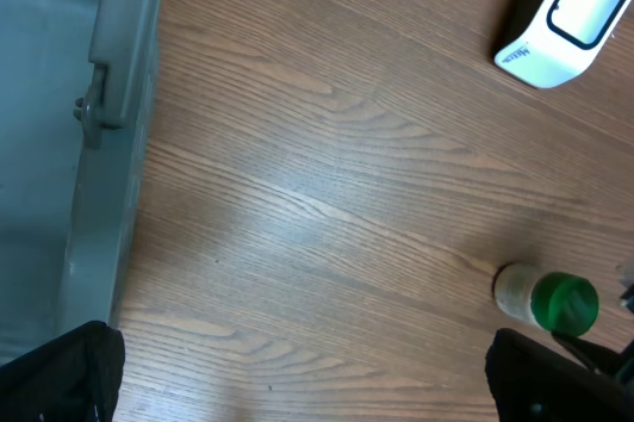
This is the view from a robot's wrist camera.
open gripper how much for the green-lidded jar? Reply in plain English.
Edge to edge, the green-lidded jar spans 6.2 cm.
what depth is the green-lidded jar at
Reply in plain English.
The range from the camera to the green-lidded jar is 39.9 cm.
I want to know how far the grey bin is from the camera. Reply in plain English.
The scene depth at the grey bin is 35.9 cm.
